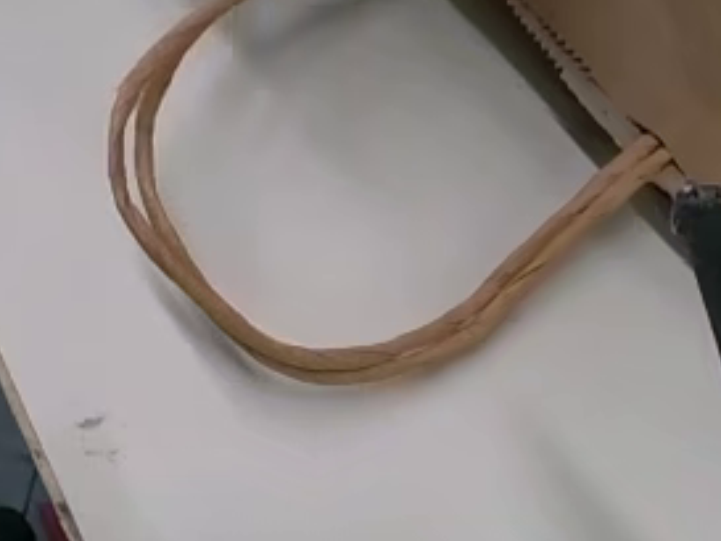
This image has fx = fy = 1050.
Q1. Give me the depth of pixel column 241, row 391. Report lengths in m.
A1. 0.186 meters

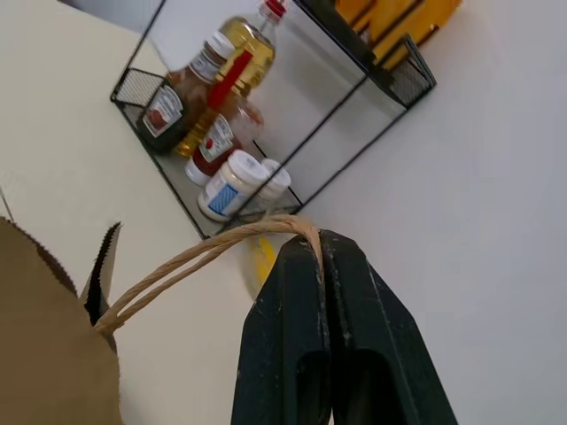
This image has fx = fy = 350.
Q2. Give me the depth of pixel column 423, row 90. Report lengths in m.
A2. 0.496 meters

